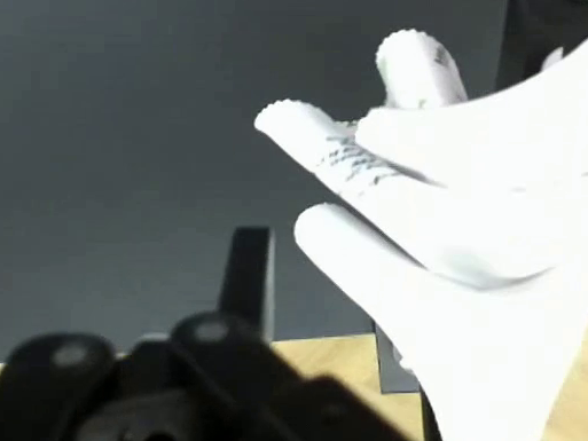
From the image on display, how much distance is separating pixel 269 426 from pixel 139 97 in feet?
1.192

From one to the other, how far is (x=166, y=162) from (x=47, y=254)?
100 mm

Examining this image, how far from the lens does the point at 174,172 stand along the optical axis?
46.1cm

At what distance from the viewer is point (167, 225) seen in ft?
1.581

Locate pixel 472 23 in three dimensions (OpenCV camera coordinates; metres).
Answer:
(0.087, -0.096, 0.403)

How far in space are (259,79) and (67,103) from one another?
103 mm

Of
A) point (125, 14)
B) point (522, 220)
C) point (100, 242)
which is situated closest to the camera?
point (522, 220)

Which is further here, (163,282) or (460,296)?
(163,282)

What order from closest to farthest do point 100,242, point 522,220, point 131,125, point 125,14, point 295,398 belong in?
point 295,398 < point 522,220 < point 125,14 < point 131,125 < point 100,242

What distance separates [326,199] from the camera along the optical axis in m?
0.463

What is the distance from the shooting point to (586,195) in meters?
0.174

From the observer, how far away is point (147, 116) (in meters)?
0.443

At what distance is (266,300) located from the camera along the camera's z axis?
0.462 feet

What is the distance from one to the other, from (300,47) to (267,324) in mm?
296

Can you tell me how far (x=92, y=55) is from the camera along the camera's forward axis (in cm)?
42.5

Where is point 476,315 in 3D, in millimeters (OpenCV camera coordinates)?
(42, 22, 193)

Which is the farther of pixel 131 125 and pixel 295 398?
pixel 131 125

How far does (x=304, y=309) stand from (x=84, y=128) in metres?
0.168

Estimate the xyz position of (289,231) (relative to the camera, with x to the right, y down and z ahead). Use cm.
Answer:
(-0.3, 0.6, 47.9)

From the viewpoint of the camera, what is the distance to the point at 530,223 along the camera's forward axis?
0.178 m

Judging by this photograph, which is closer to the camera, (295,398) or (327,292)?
(295,398)

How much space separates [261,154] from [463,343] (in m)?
0.270

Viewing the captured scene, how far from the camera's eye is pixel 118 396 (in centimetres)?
11.5
